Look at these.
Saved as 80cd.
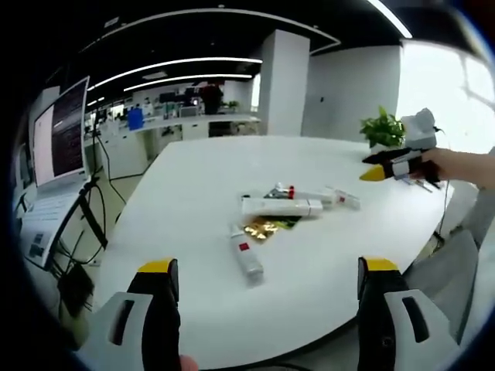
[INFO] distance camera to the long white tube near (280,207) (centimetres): 36.4
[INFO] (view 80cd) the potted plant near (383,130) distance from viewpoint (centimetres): 78.6
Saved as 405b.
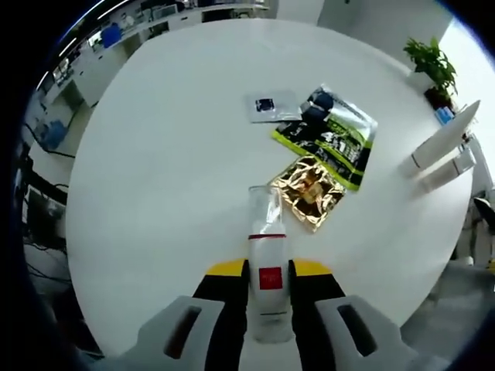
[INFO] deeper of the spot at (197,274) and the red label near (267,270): spot at (197,274)
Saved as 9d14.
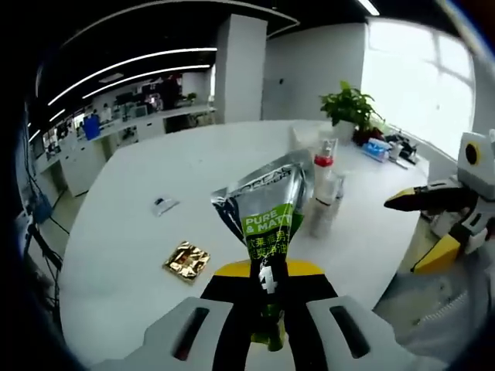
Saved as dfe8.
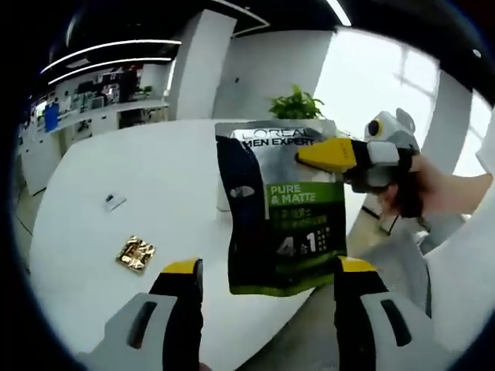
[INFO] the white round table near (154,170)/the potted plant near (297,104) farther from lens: potted plant
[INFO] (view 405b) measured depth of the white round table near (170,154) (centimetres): 15.8
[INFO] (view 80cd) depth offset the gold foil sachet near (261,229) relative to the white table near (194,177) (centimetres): -18.4
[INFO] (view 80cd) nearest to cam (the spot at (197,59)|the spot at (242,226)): spot at (242,226)
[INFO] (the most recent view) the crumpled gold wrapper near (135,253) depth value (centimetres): 19.6
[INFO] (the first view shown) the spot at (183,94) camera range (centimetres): 419.3
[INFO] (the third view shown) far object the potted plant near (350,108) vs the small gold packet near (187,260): potted plant
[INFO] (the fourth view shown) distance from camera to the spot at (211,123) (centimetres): 103.0
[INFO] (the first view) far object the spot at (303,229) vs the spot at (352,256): spot at (303,229)
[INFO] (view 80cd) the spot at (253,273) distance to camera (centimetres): 22.0
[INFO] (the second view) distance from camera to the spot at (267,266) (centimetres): 10.0
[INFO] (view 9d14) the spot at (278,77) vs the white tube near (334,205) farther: spot at (278,77)
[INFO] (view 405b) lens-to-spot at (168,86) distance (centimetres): 20.3
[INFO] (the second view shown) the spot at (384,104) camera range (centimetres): 25.1
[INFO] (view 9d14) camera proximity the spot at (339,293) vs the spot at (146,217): spot at (339,293)
